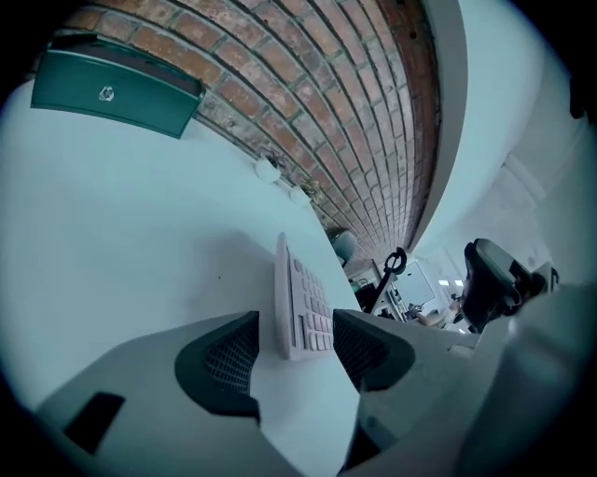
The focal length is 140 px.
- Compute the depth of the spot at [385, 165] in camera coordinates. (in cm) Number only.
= 52.8
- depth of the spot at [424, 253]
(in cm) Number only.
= 243.8
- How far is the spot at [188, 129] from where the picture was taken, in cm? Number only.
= 18.7
